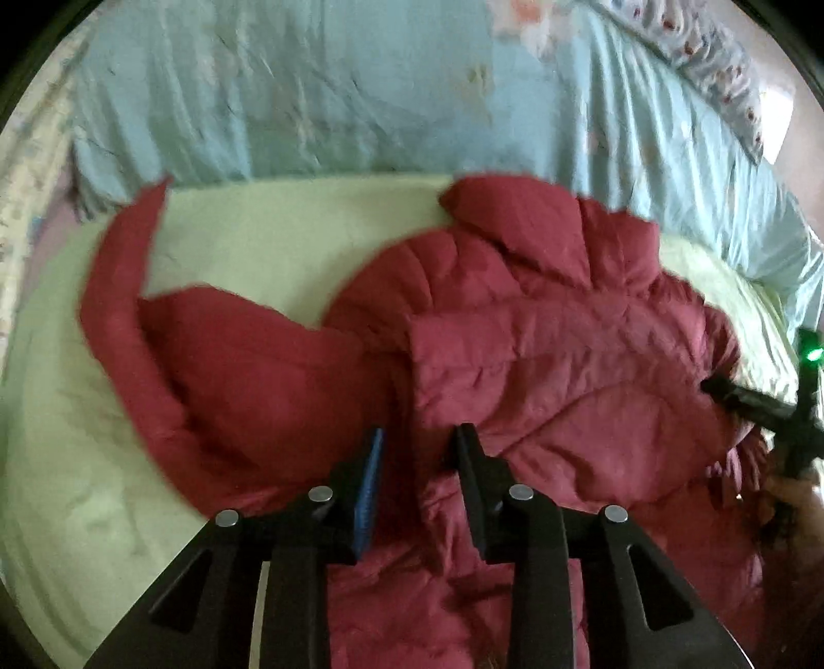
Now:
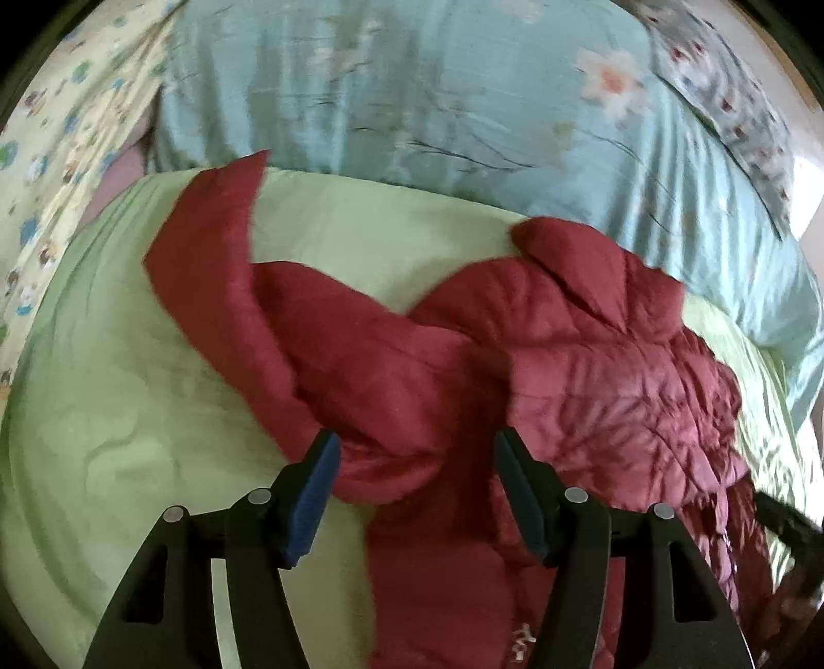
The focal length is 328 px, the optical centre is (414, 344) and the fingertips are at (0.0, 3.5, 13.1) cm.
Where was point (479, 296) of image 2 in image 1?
[393, 278]
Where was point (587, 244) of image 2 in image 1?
[529, 195]
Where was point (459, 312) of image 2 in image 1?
[368, 300]
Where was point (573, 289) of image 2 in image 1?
[515, 250]
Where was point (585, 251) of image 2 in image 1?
[527, 205]
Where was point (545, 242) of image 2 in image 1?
[474, 202]
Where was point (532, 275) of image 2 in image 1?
[460, 242]
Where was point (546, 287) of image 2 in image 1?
[480, 254]
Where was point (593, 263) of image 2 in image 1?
[539, 216]
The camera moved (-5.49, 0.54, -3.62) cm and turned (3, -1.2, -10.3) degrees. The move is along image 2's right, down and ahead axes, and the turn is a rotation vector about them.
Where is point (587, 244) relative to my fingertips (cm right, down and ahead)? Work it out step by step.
Match in image 1: (529, 195)
Lens distortion: too large to triangulate
Estimated depth ≈ 26.6 cm
Right of the camera ≈ 16.3 cm
Down from the camera ≈ -9.5 cm
Offset = (right, down, depth) - fingertips = (16.3, -9.5, 26.6) - (0.0, 3.5, 13.1) = (16.3, -13.0, 13.5) cm
Between the fingers? no
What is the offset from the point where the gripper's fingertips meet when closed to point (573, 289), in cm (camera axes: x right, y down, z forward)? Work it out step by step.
Match in image 1: (515, 250)
Lens distortion: too large to triangulate
Estimated depth ≈ 24.9 cm
Right of the camera ≈ 13.4 cm
Down from the camera ≈ -4.6 cm
Offset = (right, down, depth) - fingertips = (13.4, -4.6, 24.9) - (0.0, 3.5, 13.1) = (13.4, -8.1, 11.8) cm
Between the fingers? no
